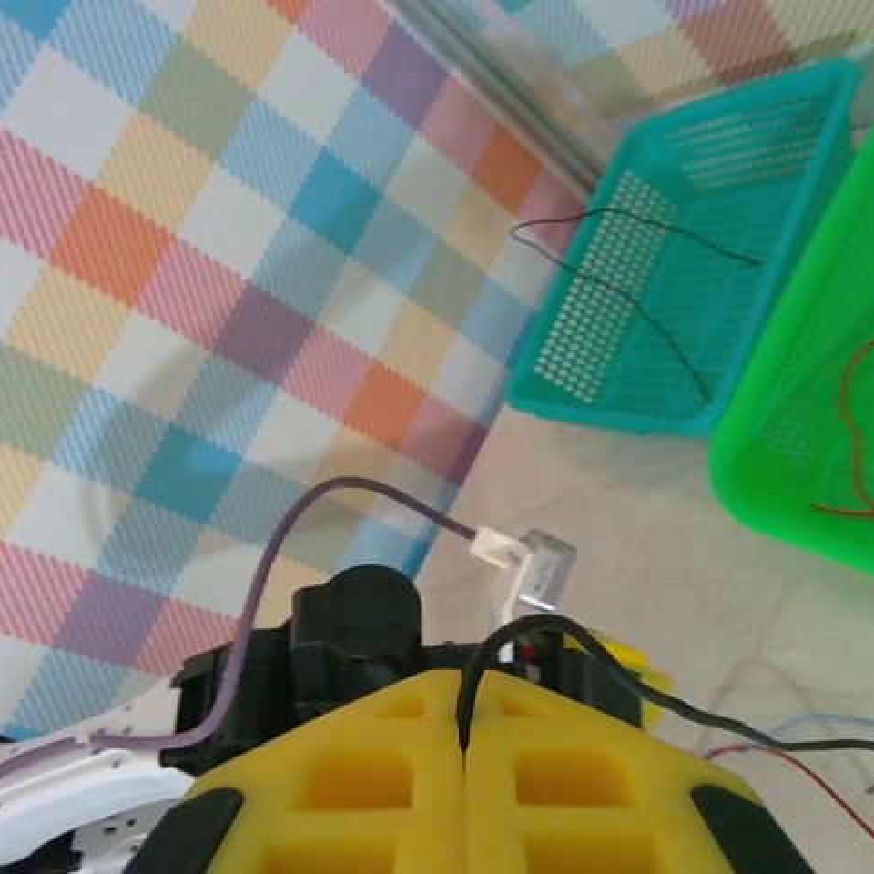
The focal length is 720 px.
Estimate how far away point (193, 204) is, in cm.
73.8
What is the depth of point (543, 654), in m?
0.42
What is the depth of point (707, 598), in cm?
58.3
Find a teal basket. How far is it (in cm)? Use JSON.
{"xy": [734, 173], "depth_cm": 74.5}
